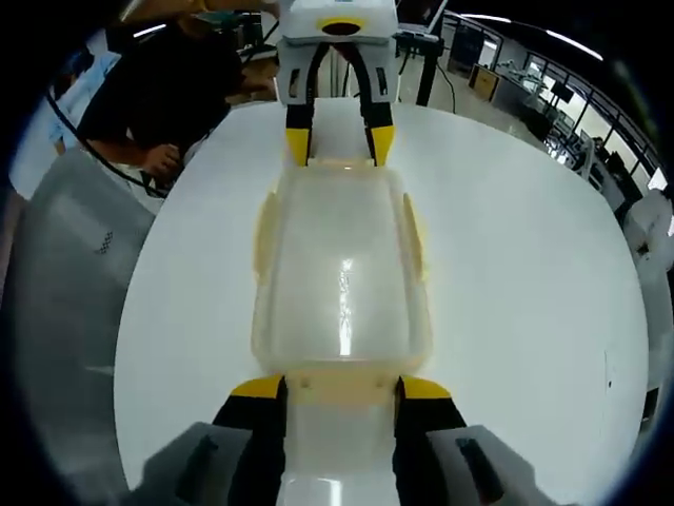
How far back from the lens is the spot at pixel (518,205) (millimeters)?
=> The spot at pixel (518,205) sits about 199 mm away.
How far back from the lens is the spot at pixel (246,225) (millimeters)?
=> The spot at pixel (246,225) sits about 172 mm away.
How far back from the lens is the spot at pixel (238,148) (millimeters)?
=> The spot at pixel (238,148) sits about 229 mm away.
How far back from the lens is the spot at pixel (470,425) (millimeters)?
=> The spot at pixel (470,425) sits about 105 mm away.
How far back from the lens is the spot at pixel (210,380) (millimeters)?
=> The spot at pixel (210,380) sits about 118 mm away.
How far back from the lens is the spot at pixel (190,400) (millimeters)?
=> The spot at pixel (190,400) sits about 109 mm away.
